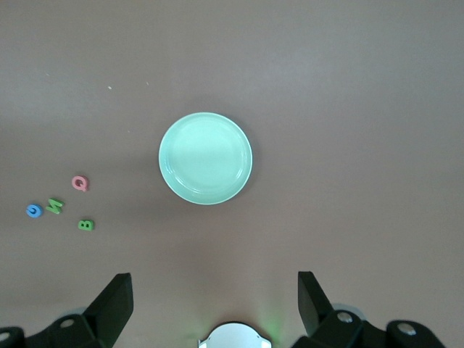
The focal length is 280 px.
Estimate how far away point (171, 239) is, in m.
0.667
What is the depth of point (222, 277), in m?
0.686
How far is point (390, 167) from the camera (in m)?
0.610
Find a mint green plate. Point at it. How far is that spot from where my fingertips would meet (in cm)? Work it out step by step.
Where the fingertips would meet: pixel (215, 277), depth ≈ 16.4 cm
Mint green plate: pixel (206, 156), depth ≈ 61.3 cm
Forward = object depth - fingertip depth = 61.3 - 16.4 = 44.9 cm
Right of the fingertips ≈ -4.9 cm
Down from the fingertips ≈ -9.9 cm
Straight-line distance = √(forward² + right² + down²) = √(44.9² + (-4.9)² + (-9.9)²) = 46.2 cm
